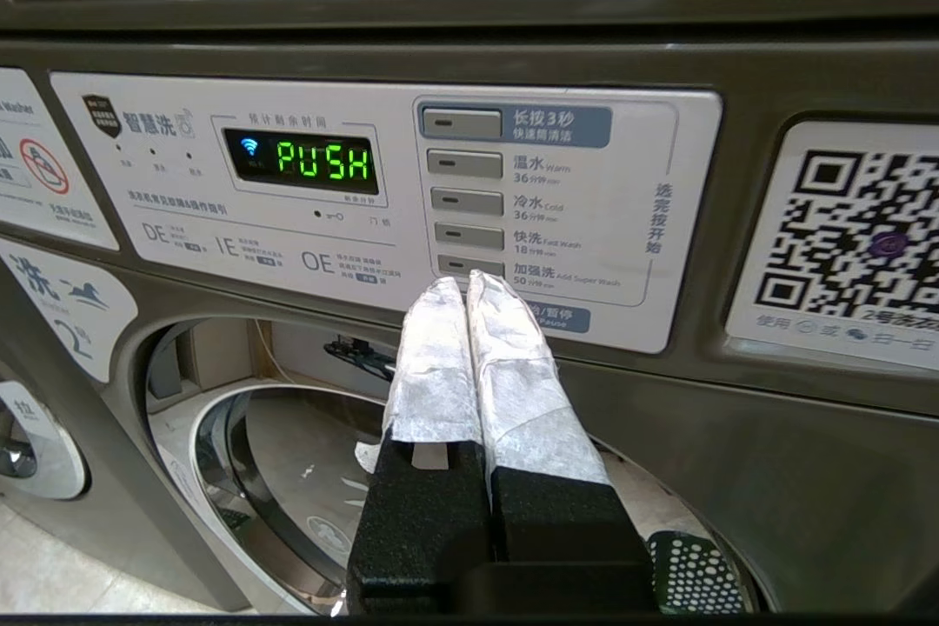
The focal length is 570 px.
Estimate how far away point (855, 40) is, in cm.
15.3
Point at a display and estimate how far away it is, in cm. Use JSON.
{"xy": [324, 162], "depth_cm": 24.4}
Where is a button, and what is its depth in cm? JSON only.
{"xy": [448, 162], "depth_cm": 21.8}
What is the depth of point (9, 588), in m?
1.139
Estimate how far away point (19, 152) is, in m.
0.326
